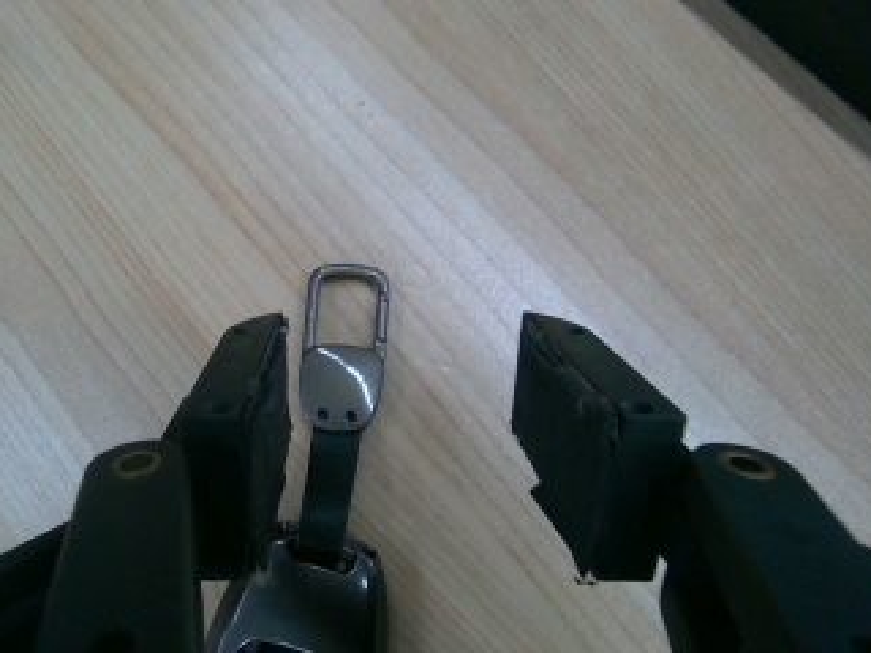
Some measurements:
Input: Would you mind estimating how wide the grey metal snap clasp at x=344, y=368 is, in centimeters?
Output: 2.1 centimeters
